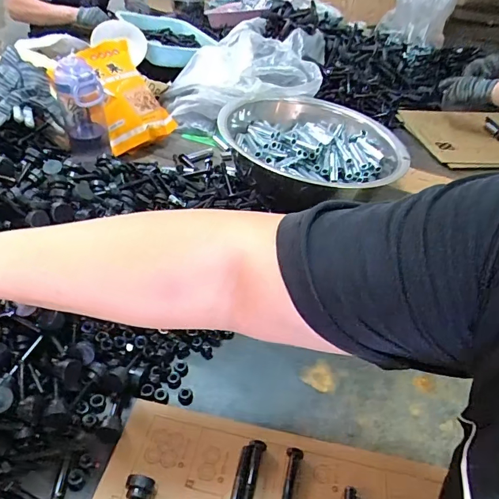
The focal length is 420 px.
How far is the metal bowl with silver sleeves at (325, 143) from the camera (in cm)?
80.9
